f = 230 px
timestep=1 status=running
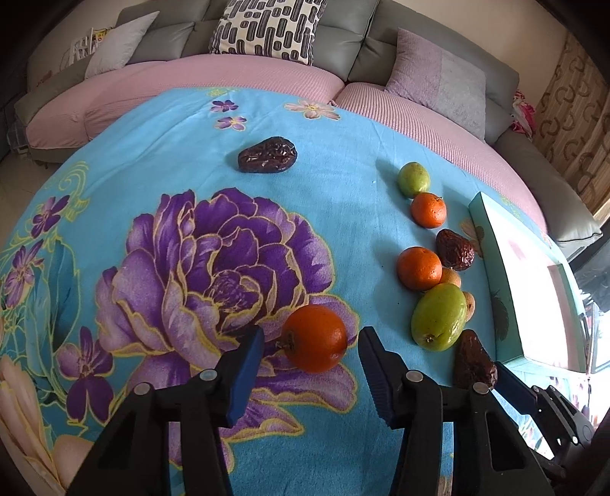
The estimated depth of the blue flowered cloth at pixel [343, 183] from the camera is two hundred sixteen millimetres.
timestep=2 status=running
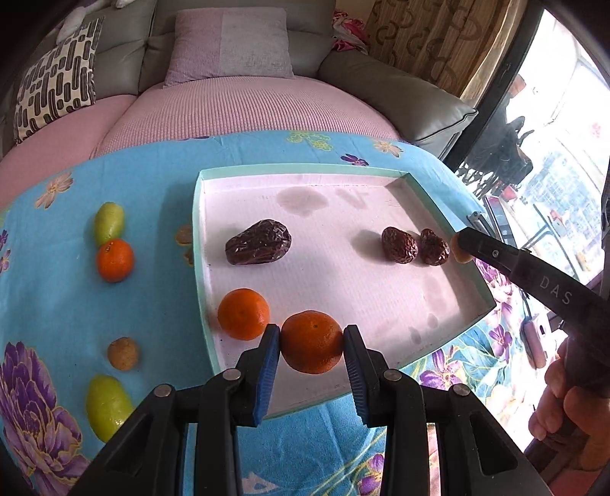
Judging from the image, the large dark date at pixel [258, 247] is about fifty-four millimetres long.
